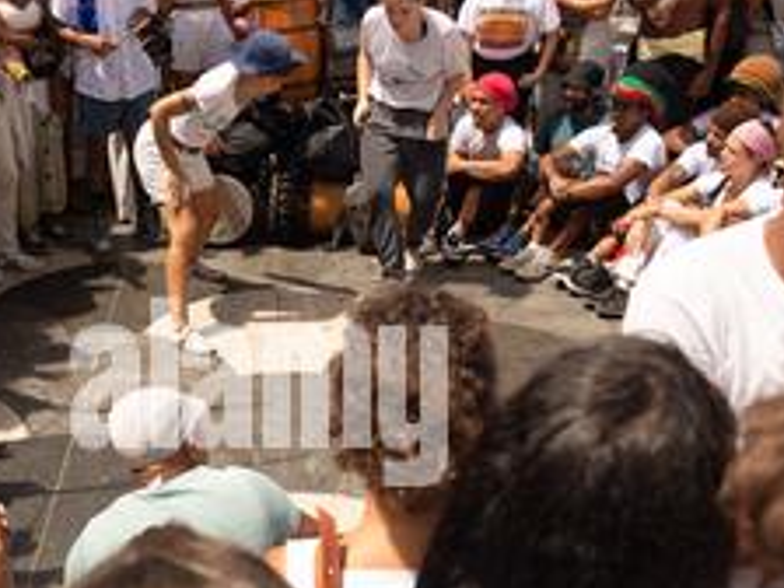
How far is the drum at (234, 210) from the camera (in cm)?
688.3
